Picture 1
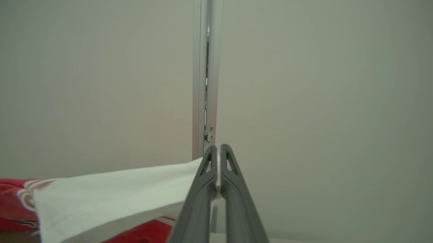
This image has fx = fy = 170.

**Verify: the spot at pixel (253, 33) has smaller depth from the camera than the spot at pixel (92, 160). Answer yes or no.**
yes

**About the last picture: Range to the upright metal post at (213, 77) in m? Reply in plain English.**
It's 0.477 m away.

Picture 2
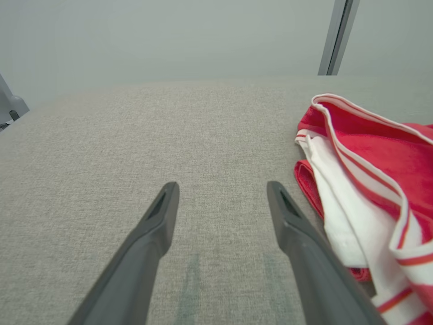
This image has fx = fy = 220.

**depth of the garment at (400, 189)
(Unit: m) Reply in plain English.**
0.135 m from the camera.

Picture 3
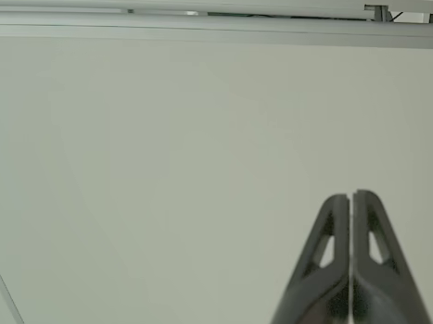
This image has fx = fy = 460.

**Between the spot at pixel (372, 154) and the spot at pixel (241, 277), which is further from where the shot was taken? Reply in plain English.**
The spot at pixel (241, 277), it's more distant.

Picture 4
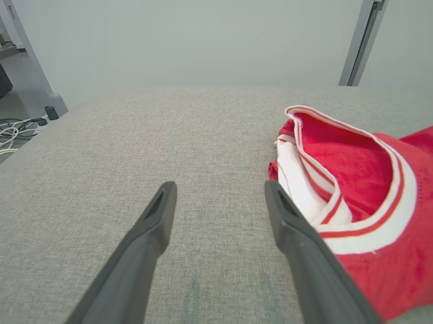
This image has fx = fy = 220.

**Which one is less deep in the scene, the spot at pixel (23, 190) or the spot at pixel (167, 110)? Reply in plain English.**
Closer: the spot at pixel (23, 190)

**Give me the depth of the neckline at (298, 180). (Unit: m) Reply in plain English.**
0.179 m or so.

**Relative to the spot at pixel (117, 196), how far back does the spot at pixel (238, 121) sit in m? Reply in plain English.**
Estimated 0.091 m.

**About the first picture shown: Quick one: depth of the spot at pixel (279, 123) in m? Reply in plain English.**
It's 0.486 m away.

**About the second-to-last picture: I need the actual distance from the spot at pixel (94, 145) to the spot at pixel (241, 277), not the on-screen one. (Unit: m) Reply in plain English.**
Roughly 0.357 m.

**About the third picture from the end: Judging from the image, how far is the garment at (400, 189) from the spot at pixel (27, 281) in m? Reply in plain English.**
Straight line: 0.249 m.

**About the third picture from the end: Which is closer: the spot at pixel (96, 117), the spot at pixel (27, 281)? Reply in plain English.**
That would be the spot at pixel (27, 281).

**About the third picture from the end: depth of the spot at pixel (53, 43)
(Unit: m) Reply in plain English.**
Maybe 0.621 m.

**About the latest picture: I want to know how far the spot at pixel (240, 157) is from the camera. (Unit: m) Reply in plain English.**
I'd say 0.237 m.

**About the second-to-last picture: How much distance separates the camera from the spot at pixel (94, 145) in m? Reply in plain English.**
Around 0.866 m.

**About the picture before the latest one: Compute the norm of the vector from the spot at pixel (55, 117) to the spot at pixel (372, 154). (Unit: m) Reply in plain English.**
Somewhere around 0.532 m.

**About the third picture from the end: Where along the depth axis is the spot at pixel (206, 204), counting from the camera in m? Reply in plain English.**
Maybe 0.171 m.

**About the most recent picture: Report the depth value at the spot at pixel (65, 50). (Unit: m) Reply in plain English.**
Roughly 0.697 m from the viewpoint.

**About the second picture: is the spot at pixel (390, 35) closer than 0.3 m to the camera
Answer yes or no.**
no

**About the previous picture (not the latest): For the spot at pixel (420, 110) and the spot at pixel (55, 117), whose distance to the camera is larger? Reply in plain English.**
Farther: the spot at pixel (55, 117)

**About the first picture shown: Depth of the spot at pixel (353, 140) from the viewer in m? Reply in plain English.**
About 0.473 m from the camera.

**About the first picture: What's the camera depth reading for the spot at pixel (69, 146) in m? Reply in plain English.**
Close to 0.542 m.

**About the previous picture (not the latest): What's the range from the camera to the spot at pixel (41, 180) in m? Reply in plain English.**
It's about 0.928 m away.

